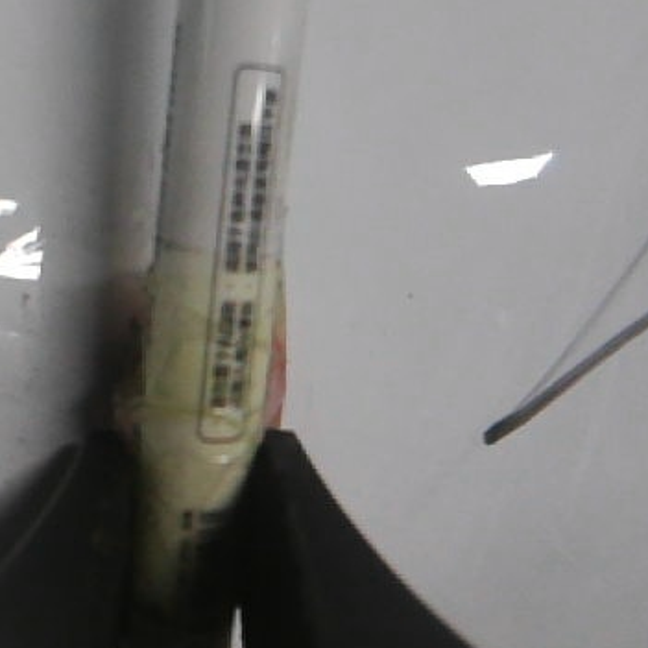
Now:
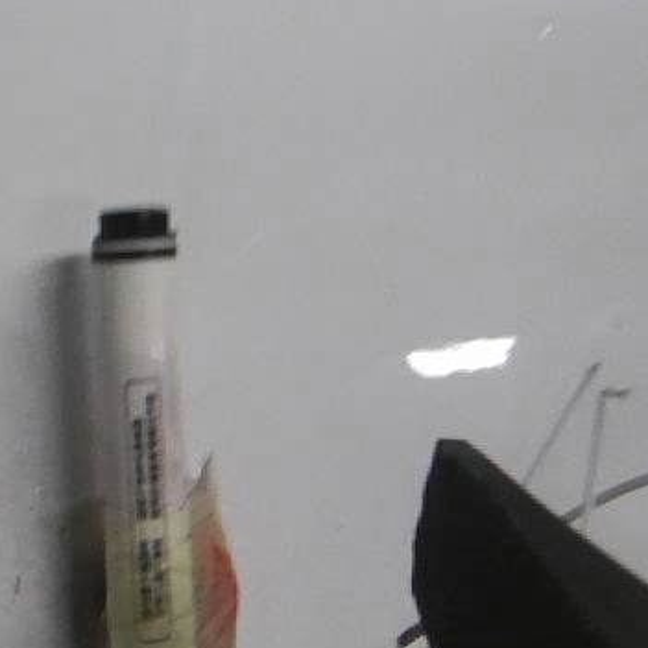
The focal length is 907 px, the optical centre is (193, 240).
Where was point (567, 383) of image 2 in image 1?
out of view
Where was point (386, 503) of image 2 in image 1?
[470, 267]
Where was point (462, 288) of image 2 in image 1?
out of view
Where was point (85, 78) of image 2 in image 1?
out of view
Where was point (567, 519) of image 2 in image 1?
out of view
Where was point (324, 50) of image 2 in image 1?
out of view
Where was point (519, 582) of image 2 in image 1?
on the gripper
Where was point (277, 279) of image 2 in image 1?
out of view
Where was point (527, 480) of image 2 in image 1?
out of view
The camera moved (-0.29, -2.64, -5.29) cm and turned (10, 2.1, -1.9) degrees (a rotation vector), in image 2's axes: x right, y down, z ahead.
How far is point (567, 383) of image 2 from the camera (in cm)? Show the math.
In image 1: out of view, so can't triangulate
Depth ≈ 23.5 cm
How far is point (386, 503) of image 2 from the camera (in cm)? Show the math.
In image 1: (470, 267)
Lens distortion: small
Corrected for the turn = (470, 267) rotated by (-10, -2.1, 1.9) degrees = (436, 436)
Disparity in y = 436 - 503 = -67 px
Pixels from centre = 436 - 240 = 196 px
Depth = (focal length · move down - pixels from centre · move ahead) / disparity = (907 · (-2.64) - 196 · (-5.29)) / (-67) = (-2394.48 - (-1036.84)) / (-67) = -1357.64 / (-67) = 20.3 cm
